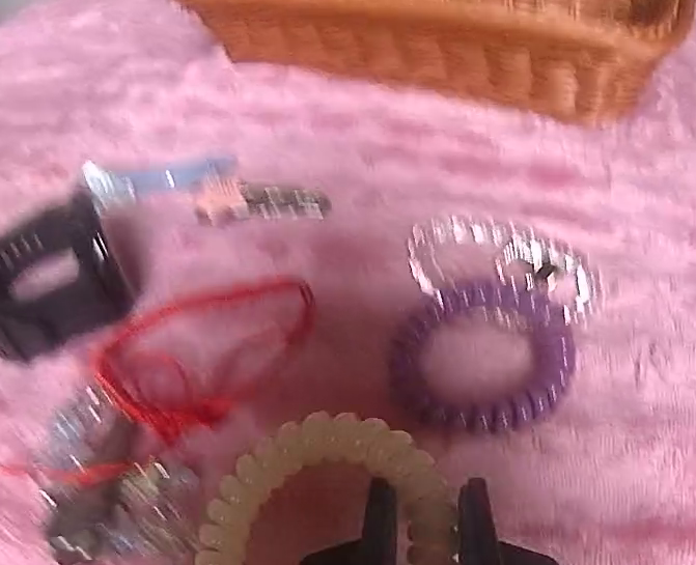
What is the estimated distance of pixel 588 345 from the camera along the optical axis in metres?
0.19

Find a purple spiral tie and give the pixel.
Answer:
(483, 359)

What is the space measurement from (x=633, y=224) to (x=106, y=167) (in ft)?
0.80

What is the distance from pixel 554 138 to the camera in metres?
0.29

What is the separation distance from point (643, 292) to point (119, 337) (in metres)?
0.18

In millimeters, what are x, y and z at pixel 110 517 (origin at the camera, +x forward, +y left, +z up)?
(145, 61, -57)

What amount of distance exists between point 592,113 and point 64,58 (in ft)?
1.27

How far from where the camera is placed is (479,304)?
205 millimetres

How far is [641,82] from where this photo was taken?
0.28 meters

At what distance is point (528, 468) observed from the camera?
0.16 meters

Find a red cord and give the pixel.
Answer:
(204, 337)

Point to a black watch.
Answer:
[47, 287]

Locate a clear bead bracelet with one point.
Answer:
(494, 255)

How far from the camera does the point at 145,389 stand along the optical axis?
0.19 meters

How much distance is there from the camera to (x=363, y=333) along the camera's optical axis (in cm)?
19.9

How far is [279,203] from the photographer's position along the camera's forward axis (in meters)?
0.26

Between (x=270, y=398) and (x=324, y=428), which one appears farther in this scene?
(x=270, y=398)

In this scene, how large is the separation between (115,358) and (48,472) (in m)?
0.05

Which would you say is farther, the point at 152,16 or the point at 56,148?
the point at 152,16

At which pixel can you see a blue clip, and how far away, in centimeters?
(161,184), 27.8 centimeters

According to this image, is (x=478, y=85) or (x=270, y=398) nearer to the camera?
(x=270, y=398)

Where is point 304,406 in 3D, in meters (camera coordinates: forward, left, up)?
(0.179, 0.013, -0.035)

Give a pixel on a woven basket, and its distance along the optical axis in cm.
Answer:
(450,5), 26.9 cm
